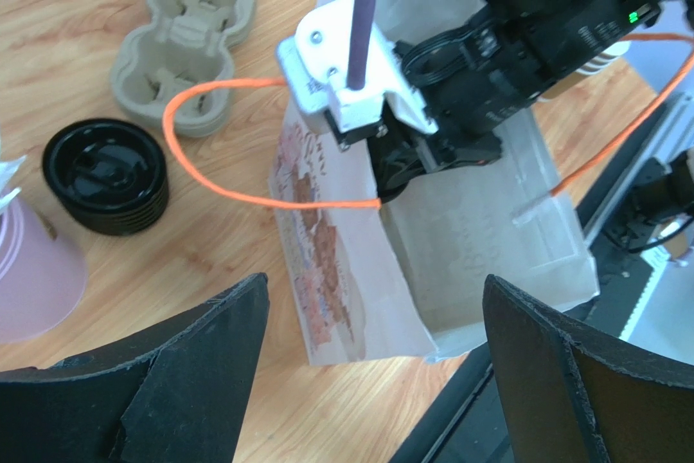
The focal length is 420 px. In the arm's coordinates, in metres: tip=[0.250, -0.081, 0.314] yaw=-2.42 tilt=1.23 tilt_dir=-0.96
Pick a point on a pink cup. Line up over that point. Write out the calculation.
Pink cup: pixel (21, 293)
Spot straight below the gripper: (287, 348)
Offset right in the image: about -0.196 m
Offset up in the image: about 0.024 m
Image right, in the arm's axes = (cos(yaw), sin(yaw)) = (cos(-2.42), sin(-2.42)) = (-0.751, -0.661)
Image up, in the arm's axes = (-sin(yaw), cos(yaw)) = (0.661, -0.751)
Move = offset right * image right + offset up * image up = -0.196 * (-0.751, -0.661) + 0.024 * (0.661, -0.751) = (0.163, 0.112) m
New position = tip + move = (0.250, -0.081) + (0.163, 0.112) = (0.413, 0.031) m
Length of the move = sqrt(0.163^2 + 0.112^2) = 0.198 m
Already lined up (within 0.02 m)? 0.198 >= 0.02, so no
